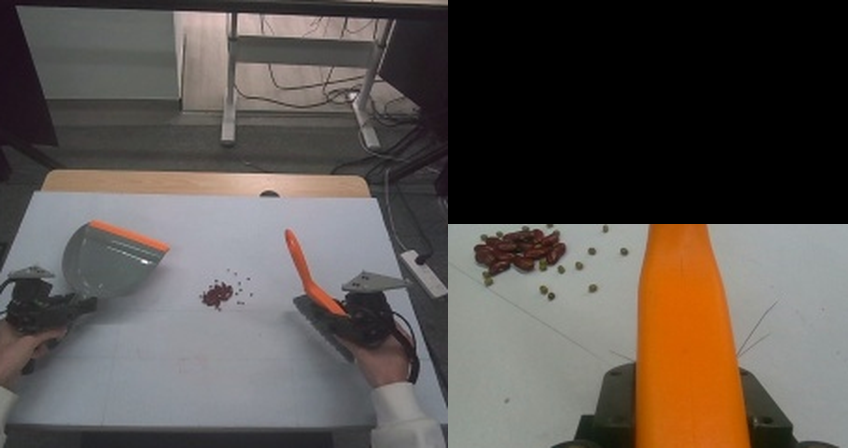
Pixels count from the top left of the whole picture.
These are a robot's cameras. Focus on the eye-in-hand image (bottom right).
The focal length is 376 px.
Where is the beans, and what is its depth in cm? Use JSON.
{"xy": [519, 254], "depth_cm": 25.0}
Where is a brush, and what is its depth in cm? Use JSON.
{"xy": [683, 297], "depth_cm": 9.5}
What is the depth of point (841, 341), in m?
0.198
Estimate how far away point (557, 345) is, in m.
0.209
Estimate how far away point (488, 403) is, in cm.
19.3
